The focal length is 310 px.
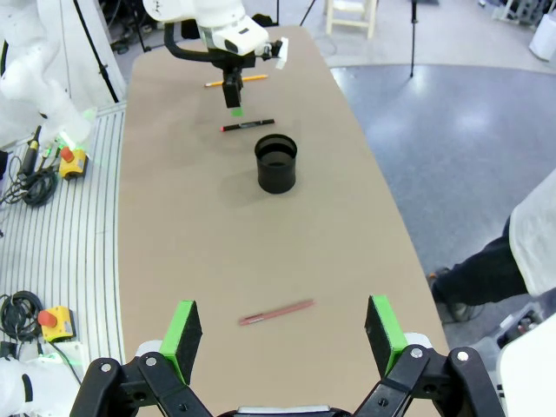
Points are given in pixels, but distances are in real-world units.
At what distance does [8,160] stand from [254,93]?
1049 mm

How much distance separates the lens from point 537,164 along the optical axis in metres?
1.903

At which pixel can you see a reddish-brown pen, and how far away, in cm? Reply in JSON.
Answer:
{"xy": [276, 313], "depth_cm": 54.9}

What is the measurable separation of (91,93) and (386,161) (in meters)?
1.963

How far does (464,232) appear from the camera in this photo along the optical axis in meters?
1.653

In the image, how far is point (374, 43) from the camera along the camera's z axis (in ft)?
8.086

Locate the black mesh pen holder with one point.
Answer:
(276, 164)

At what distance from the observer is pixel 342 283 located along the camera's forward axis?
1.888 feet

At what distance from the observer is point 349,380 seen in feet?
1.616

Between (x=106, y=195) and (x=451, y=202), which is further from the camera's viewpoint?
(x=451, y=202)

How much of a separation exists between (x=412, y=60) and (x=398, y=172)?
118.5 cm

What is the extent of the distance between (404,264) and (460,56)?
2975mm

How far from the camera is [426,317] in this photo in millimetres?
539

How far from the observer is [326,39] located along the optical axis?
2468mm

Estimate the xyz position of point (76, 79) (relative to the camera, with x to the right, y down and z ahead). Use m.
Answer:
(-1.251, -0.851, 1.550)

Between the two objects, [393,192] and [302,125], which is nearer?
[302,125]

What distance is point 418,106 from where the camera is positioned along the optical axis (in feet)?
6.932

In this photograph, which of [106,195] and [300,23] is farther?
[300,23]

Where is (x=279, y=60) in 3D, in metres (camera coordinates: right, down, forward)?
(0.002, -0.290, 0.538)
